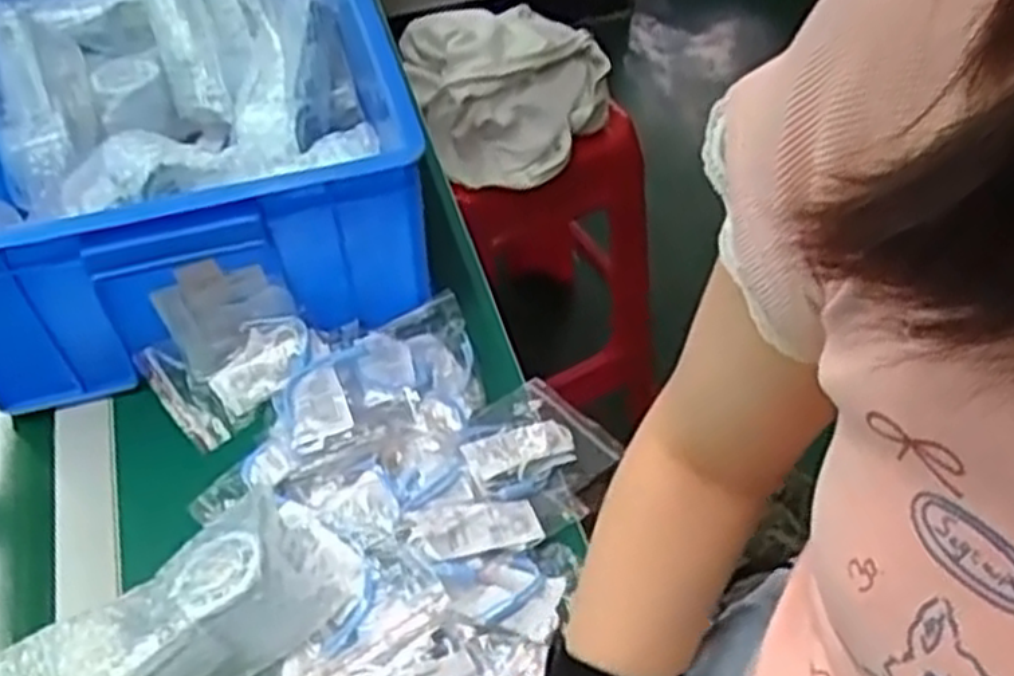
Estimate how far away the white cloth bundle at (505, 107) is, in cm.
120.0
